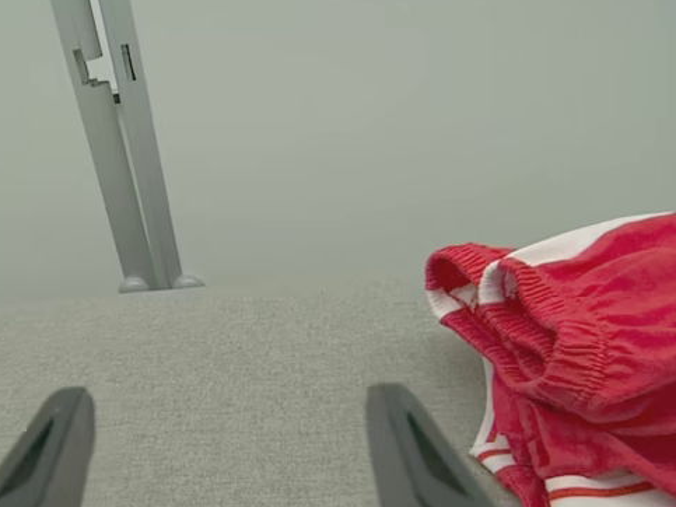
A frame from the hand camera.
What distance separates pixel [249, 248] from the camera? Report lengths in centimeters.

About 80.3cm.

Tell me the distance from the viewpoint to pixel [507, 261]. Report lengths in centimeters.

About 31.5cm.

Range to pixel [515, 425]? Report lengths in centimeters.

About 29.9cm.

